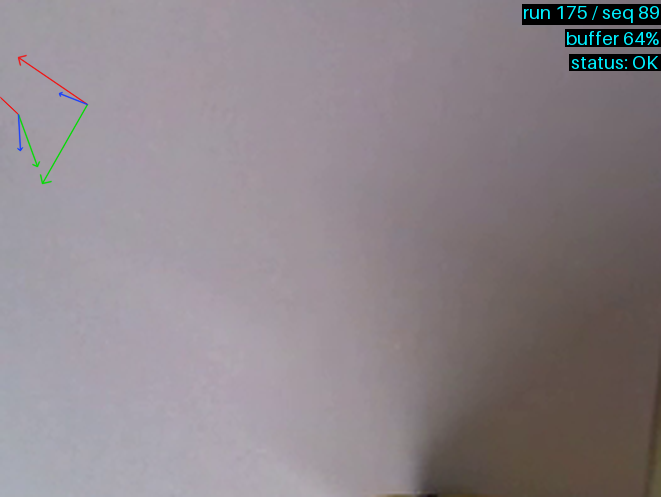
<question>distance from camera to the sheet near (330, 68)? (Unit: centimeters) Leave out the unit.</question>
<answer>8</answer>
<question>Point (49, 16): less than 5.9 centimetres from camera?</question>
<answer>No</answer>
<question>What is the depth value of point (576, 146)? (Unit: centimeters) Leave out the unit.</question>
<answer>7</answer>
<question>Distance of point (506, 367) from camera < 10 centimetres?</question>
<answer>Yes</answer>
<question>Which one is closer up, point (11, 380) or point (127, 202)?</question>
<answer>point (127, 202)</answer>
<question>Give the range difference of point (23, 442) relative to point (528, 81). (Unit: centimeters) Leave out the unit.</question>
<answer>7</answer>
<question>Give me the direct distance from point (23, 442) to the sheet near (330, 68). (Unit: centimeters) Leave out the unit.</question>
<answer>8</answer>
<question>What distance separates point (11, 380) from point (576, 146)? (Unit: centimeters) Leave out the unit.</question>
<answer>9</answer>
